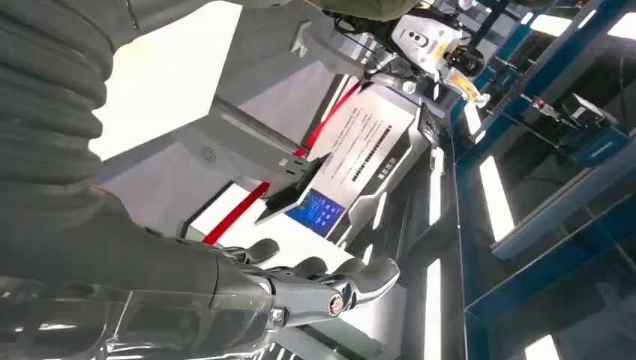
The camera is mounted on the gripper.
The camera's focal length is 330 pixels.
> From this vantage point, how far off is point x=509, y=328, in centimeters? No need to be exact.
Close to 230 centimeters.
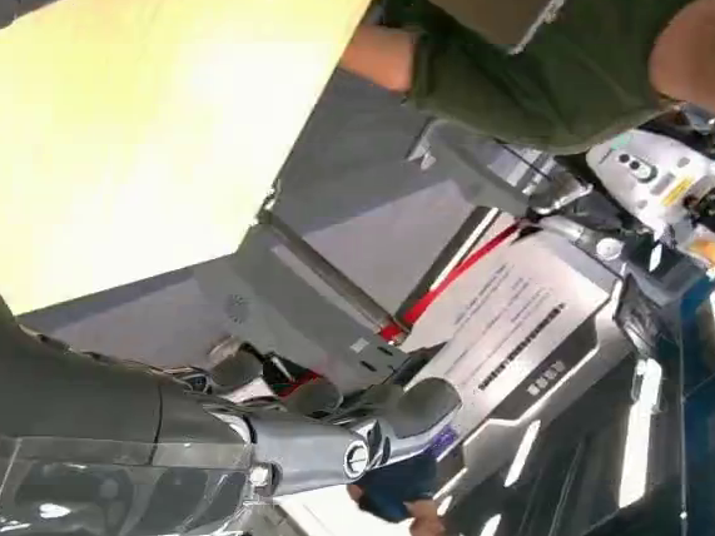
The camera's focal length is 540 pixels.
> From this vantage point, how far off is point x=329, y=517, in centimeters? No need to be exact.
Close to 336 centimeters.
